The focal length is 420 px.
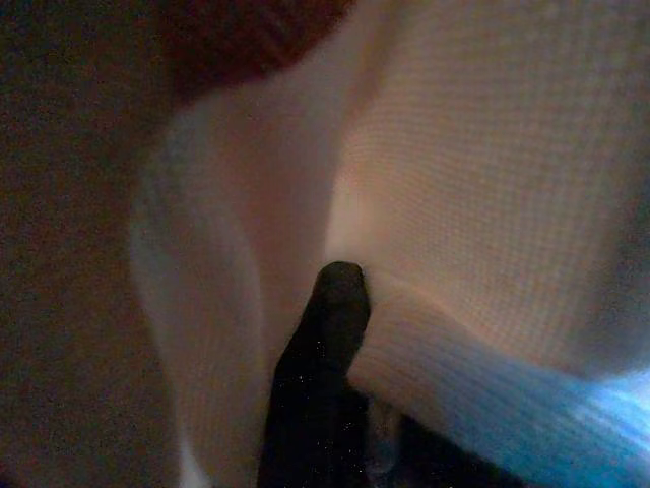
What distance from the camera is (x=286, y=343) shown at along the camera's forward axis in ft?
0.217

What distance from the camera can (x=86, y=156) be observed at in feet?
0.144

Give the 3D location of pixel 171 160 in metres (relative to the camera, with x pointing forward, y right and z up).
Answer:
(0.052, -0.020, 0.011)

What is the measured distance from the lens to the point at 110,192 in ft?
0.161

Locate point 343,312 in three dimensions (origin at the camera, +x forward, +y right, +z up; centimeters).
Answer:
(6.7, 0.3, -1.1)

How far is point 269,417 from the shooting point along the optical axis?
0.199ft

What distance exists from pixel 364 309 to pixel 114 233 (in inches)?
1.51

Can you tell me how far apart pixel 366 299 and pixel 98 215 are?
42 mm

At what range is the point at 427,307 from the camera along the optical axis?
2.42 inches

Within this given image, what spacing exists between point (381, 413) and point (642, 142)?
4.5 centimetres

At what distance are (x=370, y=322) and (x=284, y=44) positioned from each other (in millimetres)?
41

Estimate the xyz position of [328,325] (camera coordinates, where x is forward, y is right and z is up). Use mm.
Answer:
(65, 0, -13)

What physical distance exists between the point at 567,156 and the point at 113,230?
55 millimetres

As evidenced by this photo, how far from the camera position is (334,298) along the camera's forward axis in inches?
2.74

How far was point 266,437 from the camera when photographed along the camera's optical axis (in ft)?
0.197

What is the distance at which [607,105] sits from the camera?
0.042m

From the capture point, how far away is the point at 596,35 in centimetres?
4.1

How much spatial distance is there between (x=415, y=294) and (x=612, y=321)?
0.026 m
